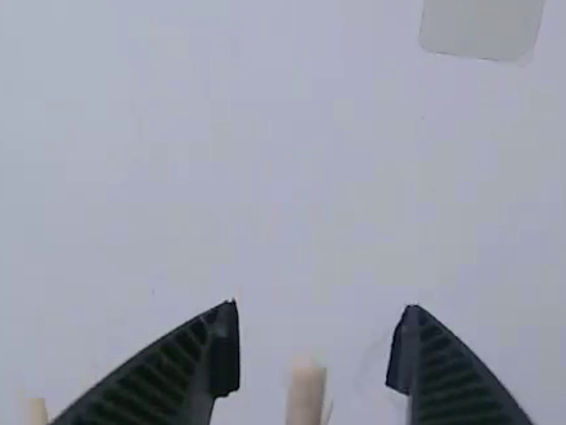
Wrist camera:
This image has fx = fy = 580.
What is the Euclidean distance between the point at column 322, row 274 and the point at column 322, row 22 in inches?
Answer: approx. 5 in
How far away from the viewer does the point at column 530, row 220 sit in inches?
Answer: approx. 11 in
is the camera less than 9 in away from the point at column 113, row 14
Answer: no
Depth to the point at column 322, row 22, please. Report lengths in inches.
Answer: approx. 12 in
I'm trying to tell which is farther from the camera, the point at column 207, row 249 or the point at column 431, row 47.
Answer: the point at column 207, row 249
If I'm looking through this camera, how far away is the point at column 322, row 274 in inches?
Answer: approx. 13 in
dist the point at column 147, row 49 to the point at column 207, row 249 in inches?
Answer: approx. 5 in
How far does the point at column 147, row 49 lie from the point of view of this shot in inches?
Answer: approx. 13 in
